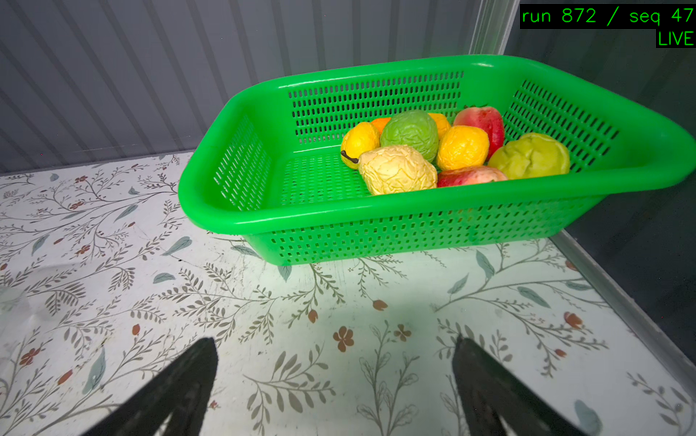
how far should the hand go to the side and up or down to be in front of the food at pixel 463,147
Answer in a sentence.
For the TCP to aim directly at the food at pixel 463,147, the required in-plane correction is 14.4cm to the right and 2.6cm up.
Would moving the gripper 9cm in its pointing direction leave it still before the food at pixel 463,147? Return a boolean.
True
